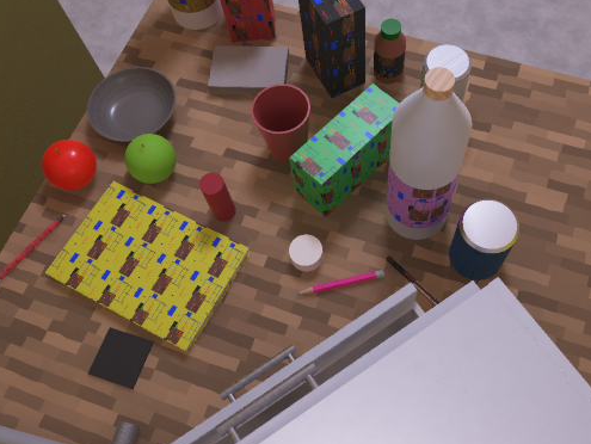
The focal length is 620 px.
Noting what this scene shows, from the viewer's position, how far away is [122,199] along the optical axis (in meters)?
0.934

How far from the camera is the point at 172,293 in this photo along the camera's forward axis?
34.09 inches

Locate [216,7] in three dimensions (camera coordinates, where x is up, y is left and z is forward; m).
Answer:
(0.361, 0.132, 1.058)

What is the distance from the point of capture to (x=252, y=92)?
3.281 ft

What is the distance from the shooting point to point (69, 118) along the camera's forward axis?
1.519m

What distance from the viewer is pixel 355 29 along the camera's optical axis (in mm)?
872

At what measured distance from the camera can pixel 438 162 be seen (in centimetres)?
67.9

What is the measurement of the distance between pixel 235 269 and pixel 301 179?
0.504 feet

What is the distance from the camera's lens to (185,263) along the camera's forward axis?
2.894 feet

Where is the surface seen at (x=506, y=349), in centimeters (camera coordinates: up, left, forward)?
(-9.8, -16.2, 47.2)

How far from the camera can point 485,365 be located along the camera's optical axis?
0.468 meters

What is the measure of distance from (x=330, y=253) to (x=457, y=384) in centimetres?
43.1

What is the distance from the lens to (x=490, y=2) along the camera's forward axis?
78.44 inches

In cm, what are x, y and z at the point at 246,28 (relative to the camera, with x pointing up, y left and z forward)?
(31.8, 7.9, 102.6)

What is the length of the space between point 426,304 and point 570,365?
1.240 feet
